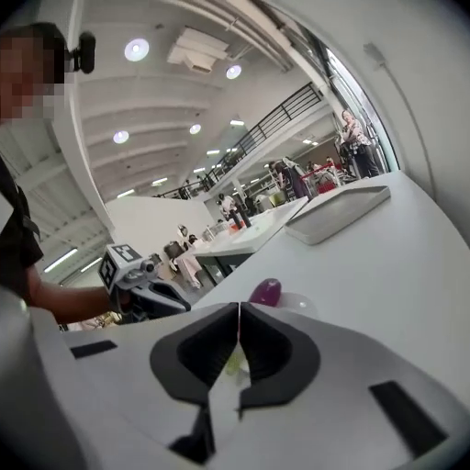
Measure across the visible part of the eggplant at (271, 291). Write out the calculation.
Physical size ≈ 4.8 cm
Opposite edges: (255, 288), (281, 294)
Size in the image = √((281 − 255)² + (294 − 288)²) = 27 px
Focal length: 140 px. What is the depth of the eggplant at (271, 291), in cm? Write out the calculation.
Distance = focal length × physical size ÷ size in the image = 140 × 4.8 ÷ 27 = 24.9 cm
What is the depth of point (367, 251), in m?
0.220
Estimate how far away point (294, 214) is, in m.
0.803
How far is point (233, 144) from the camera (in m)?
5.328
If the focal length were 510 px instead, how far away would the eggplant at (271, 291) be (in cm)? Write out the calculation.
Distance = focal length × physical size ÷ size in the image = 510 × 4.8 ÷ 27 = 90.7 cm
